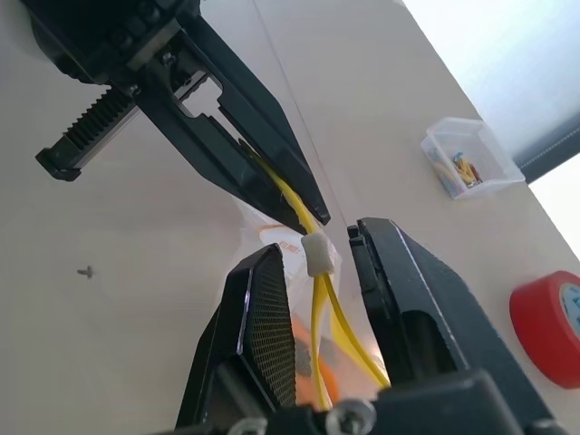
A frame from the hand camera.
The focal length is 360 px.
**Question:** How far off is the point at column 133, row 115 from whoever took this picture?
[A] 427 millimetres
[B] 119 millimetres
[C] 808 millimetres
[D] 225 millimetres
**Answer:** B

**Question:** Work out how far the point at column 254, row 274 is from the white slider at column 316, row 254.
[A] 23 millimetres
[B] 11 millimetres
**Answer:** A

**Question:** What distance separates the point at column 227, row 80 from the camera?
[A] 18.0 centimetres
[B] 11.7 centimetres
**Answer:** B

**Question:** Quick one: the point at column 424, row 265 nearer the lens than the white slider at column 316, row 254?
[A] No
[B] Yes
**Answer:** B

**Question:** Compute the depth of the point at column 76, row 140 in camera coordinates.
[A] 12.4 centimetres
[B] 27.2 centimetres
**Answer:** A

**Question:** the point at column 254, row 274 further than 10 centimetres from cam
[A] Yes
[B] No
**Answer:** B

